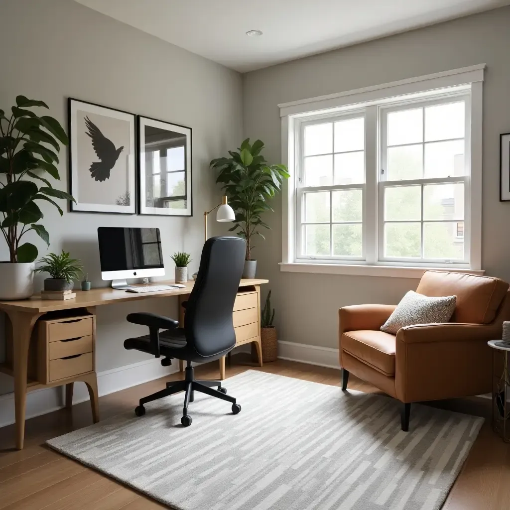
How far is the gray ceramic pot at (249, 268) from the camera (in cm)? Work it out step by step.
Opposite edges: (251, 260), (248, 279)
Actual span ≈ 16.7 cm
Span in the image = √((251 − 248)² + (279 − 260)²) = 19 px
Focal length ≈ 470 px
Distance = focal length × actual span ÷ span in the image = 470 × 16.7 ÷ 19 = 413.1 cm
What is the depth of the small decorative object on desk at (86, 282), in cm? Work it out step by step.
Opposite edges: (86, 273), (86, 290)
Actual span ≈ 11.3 cm
Span in the image = 290 − 273 = 17 px
Distance = focal length × actual span ÷ span in the image = 470 × 11.3 ÷ 17 = 312.4 cm
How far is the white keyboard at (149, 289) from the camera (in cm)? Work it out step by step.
Opposite edges: (126, 291), (178, 287)
Actual span ≈ 35.2 cm
Span in the image = √((178 − 126)² + (291 − 287)²) = 52 px
Distance = focal length × actual span ÷ span in the image = 470 × 35.2 ÷ 52 = 318.2 cm
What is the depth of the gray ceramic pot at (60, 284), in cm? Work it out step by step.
Opposite edges: (44, 284), (73, 284)
Actual span ≈ 17.0 cm
Span in the image = 73 − 44 = 29 px
Distance = focal length × actual span ÷ span in the image = 470 × 17.0 ÷ 29 = 275.5 cm
